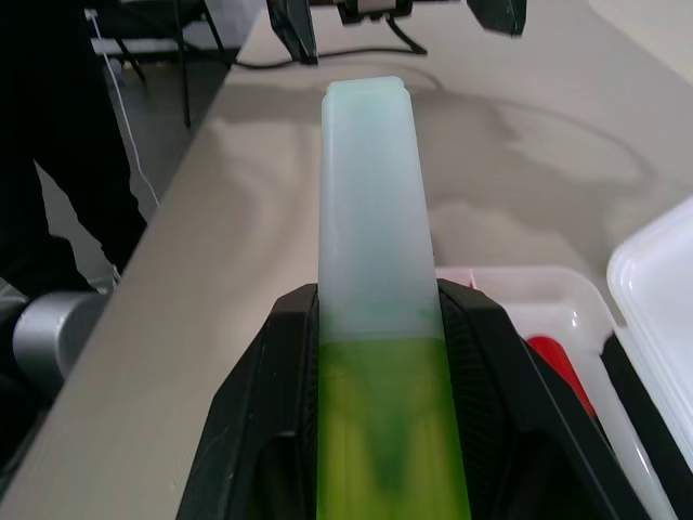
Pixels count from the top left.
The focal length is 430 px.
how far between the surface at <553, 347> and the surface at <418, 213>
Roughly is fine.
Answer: About 104 millimeters.
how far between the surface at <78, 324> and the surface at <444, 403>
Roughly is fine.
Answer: About 346 millimeters.
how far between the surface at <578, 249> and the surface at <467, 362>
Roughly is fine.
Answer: About 164 millimeters.
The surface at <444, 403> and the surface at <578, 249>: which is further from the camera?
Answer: The surface at <578, 249>.
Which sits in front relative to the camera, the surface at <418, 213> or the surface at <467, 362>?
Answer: The surface at <467, 362>.
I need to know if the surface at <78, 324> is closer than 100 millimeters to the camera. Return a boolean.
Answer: False
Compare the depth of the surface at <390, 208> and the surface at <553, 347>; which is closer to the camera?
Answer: The surface at <390, 208>.
